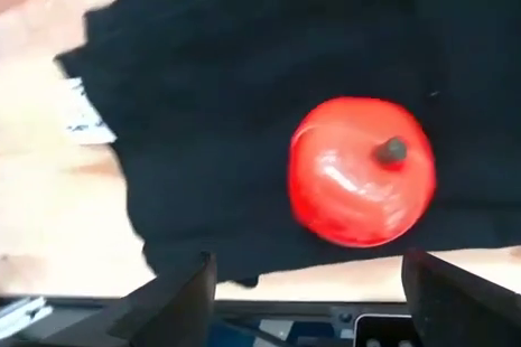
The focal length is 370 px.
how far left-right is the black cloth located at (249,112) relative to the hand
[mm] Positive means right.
-24
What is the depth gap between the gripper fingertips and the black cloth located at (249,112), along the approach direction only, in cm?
7.3
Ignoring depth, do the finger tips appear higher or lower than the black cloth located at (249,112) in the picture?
lower
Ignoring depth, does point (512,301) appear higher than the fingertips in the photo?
no
